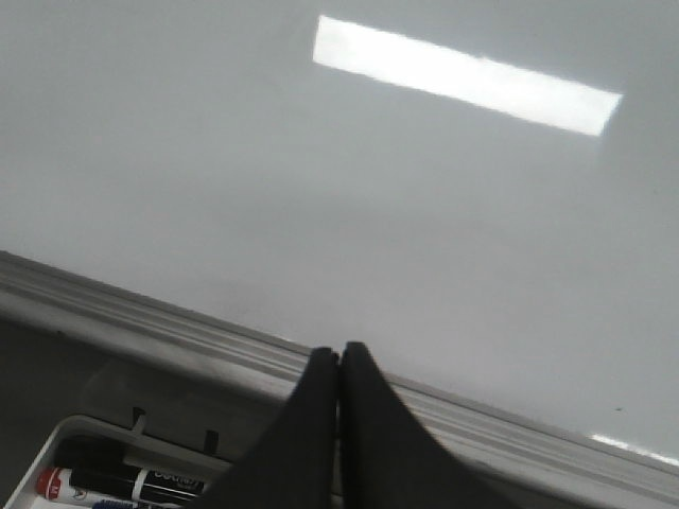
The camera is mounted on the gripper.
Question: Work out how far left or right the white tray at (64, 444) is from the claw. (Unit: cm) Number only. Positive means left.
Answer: 15

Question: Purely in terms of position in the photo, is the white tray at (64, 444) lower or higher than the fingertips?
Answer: lower

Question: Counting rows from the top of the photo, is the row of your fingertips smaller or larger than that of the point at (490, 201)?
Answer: larger

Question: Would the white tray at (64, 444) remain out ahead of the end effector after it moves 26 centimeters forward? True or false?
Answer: false

